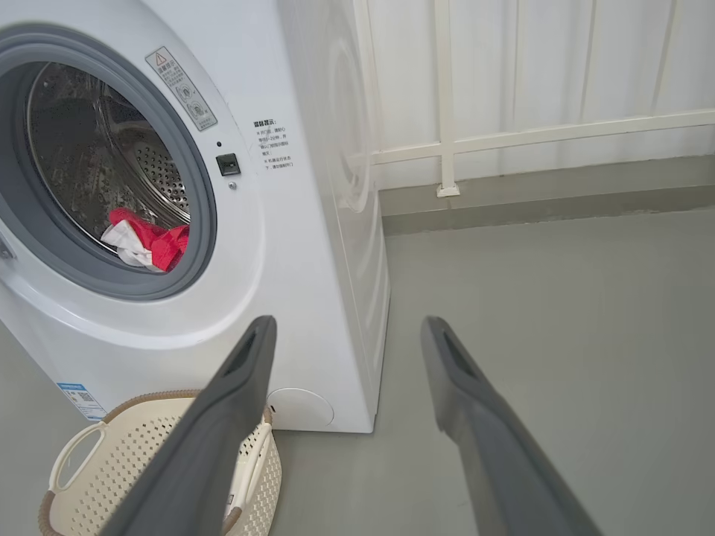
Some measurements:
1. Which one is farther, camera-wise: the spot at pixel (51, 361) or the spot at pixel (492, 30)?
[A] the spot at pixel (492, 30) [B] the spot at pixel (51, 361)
A
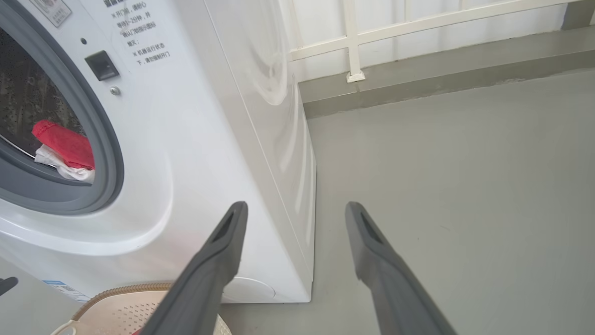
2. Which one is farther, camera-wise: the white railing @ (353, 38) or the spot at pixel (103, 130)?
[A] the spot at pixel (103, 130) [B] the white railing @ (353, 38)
B
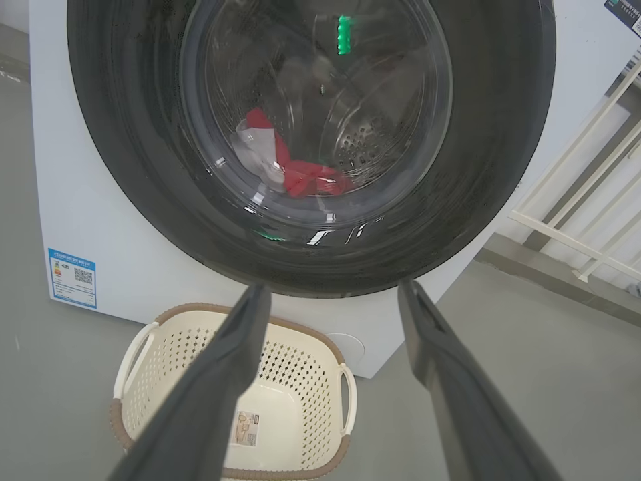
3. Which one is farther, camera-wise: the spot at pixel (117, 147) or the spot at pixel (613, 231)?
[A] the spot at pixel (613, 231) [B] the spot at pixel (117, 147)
A
